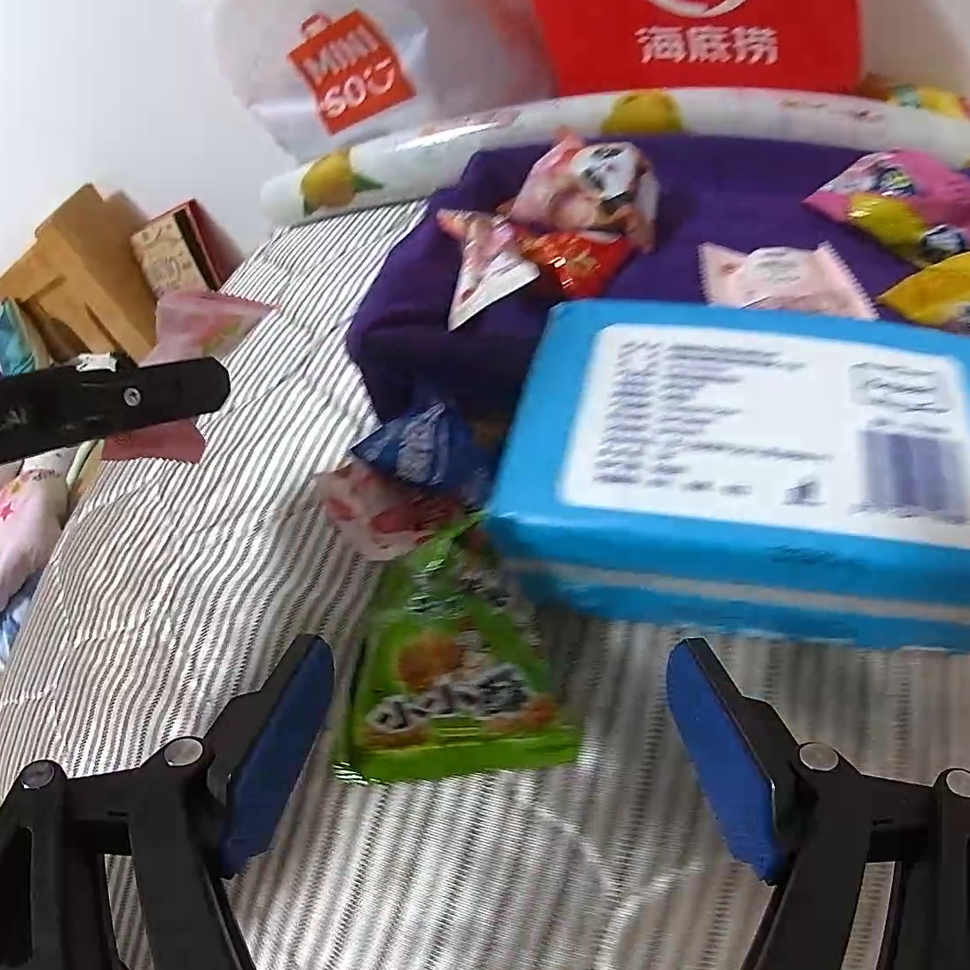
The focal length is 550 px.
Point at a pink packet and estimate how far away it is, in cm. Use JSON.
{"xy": [205, 324], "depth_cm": 16.7}
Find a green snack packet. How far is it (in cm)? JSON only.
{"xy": [453, 688], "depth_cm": 13.8}
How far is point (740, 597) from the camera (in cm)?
13.2
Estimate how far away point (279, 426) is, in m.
0.277
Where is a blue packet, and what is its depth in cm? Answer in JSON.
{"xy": [427, 439], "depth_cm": 18.7}
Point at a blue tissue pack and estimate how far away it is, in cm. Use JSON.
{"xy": [764, 466], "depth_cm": 12.1}
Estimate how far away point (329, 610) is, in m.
0.203
